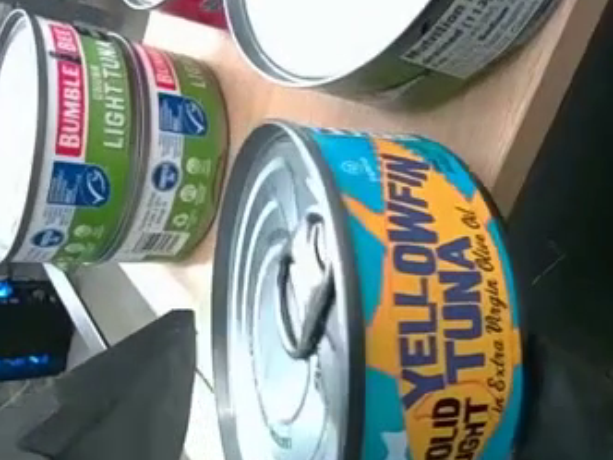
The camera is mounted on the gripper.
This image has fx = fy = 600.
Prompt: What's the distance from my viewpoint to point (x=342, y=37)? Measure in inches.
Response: 4.9

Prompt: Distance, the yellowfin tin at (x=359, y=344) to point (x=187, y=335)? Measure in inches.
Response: 1.1

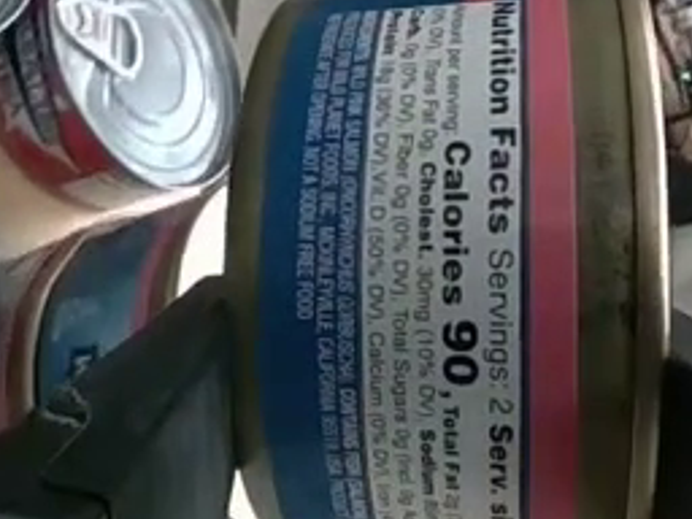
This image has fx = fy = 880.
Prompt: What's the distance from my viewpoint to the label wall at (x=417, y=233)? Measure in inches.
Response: 3.4

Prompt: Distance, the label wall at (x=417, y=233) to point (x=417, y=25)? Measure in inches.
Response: 1.0

